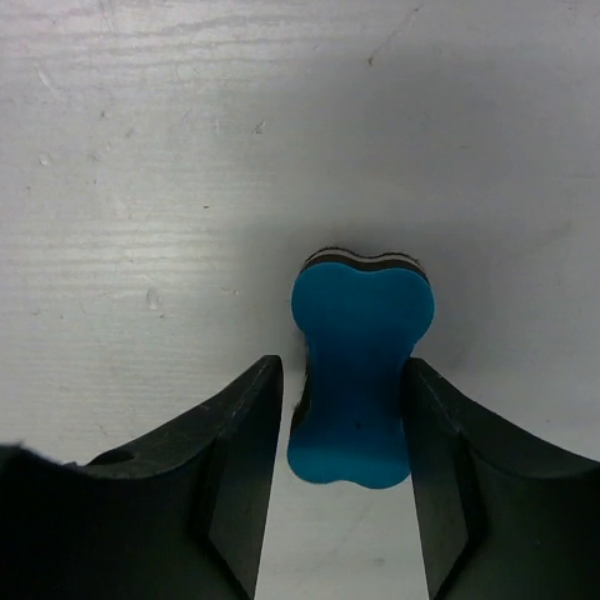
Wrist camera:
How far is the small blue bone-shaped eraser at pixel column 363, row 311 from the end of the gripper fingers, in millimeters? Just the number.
27
